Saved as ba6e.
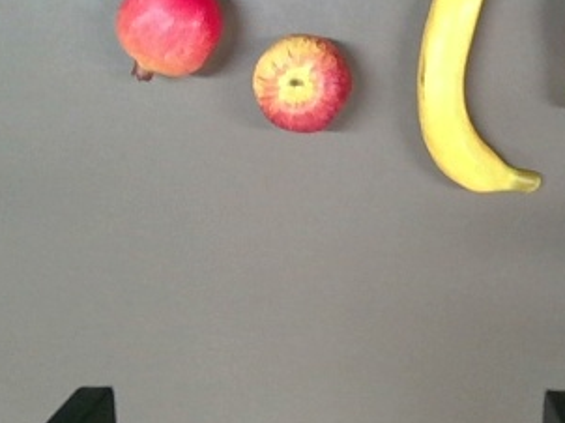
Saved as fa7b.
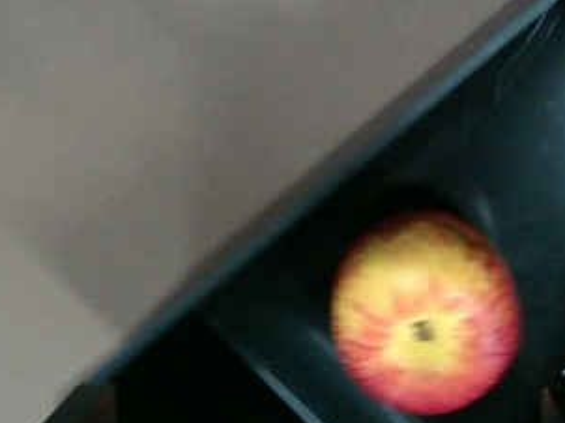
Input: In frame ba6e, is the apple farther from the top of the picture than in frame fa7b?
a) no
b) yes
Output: a
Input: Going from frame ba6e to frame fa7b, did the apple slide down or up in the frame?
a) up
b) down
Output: b
